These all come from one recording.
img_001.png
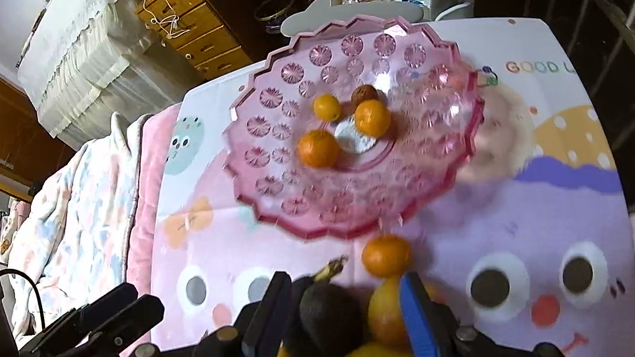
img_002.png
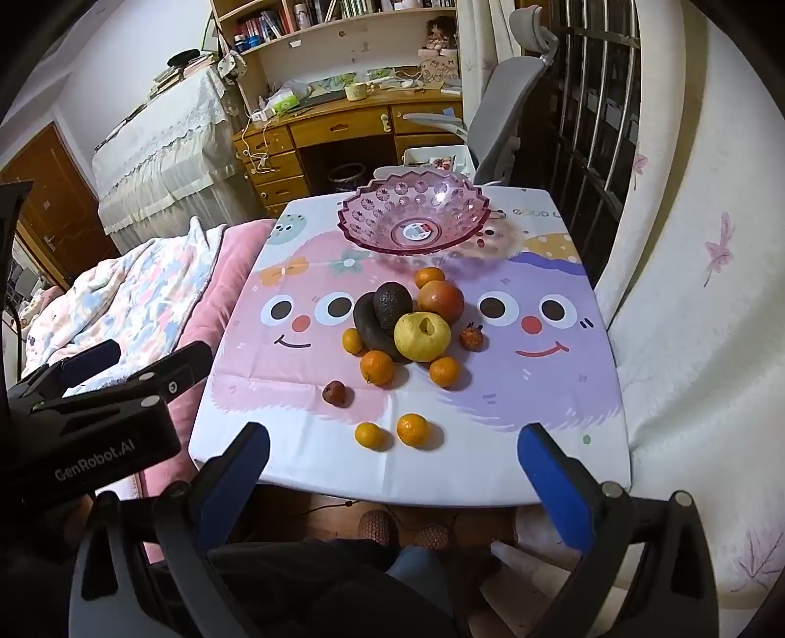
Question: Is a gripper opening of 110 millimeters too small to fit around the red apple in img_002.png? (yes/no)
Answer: no

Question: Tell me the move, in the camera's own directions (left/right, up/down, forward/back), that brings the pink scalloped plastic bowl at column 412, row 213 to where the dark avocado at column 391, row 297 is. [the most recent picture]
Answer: 44 millimeters to the left, 205 millimeters down, 172 millimeters back

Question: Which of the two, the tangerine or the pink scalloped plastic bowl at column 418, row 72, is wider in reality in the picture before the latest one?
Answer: the pink scalloped plastic bowl

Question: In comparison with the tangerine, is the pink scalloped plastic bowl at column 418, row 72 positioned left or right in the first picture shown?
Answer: right

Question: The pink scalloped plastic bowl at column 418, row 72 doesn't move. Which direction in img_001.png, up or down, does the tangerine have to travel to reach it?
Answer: up

